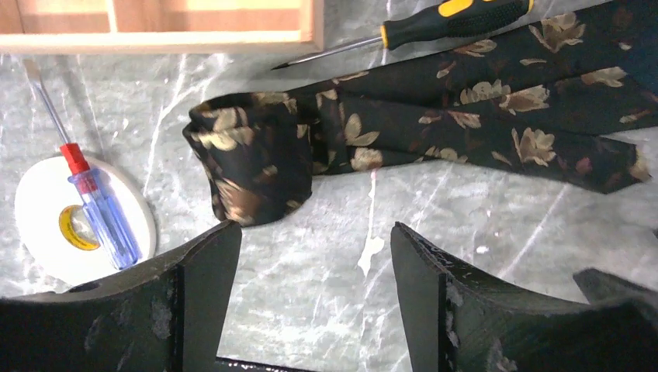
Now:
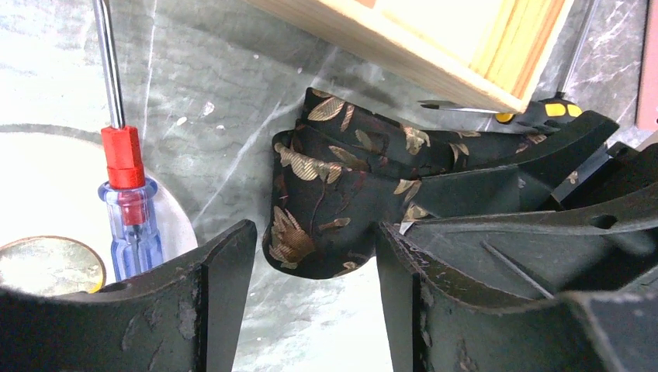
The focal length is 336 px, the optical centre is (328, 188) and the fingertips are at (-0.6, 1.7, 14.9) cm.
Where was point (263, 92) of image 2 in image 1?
[150, 103]
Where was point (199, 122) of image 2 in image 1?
[123, 132]
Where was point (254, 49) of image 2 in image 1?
[135, 78]
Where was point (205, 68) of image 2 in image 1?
[115, 100]
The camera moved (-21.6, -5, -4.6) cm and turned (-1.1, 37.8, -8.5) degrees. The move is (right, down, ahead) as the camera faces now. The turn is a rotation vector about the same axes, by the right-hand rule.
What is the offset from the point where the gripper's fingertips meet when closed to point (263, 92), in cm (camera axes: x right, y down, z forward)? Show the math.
Match in image 1: (150, 103)
Lens distortion: small
With the camera's turn undone = (150, 103) rotated by (1.1, -37.8, 8.5) degrees = (-372, -85)
Parallax in x = -372 − 263 = -635 px
Pixels from centre = -372 − 328 = -700 px
Depth = (focal length × move right − pixels from centre × move ahead) / parallax = (336 × (-21.6) − (-700) × (-4.6)) / (-635) = (-7257.6 − 3220) / (-635) = -10477.6 / (-635) = 16.5 cm
Right of the camera = (x − centre x) × depth / focal length = (263 − 328) × 16.5 / 336 = -3.2 cm
Down from the camera = (y − centre y) × depth / focal length = (92 − 188) × 16.5 / 336 = -4.7 cm
From the fingertips = (right, down, depth) − fingertips = (-3.2, -4.7, 16.5) − (-0.6, 1.7, 14.9) = (-2.6, -6.4, 1.6) cm
Between the fingers? no
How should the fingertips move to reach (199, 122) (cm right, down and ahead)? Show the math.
Match in image 1: (123, 132)
Lens distortion: small
With the camera's turn undone = (123, 132) rotated by (1.1, -37.8, 8.5) degrees = (-517, -59)
Parallax in x = -517 − 199 = -716 px
Pixels from centre = -517 − 328 = -845 px
Depth = (focal length × move right − pixels from centre × move ahead) / parallax = (336 × (-21.6) − (-845) × (-4.6)) / (-716) = (-7257.6 − 3887) / (-716) = -11144.6 / (-716) = 15.6 cm
Right of the camera = (x − centre x) × depth / focal length = (199 − 328) × 15.6 / 336 = -6.0 cm
Down from the camera = (y − centre y) × depth / focal length = (122 − 188) × 15.6 / 336 = -3.1 cm
From the fingertips = (right, down, depth) − fingertips = (-6.0, -3.1, 15.6) − (-0.6, 1.7, 14.9) = (-5.4, -4.8, 0.7) cm
Between the fingers? no
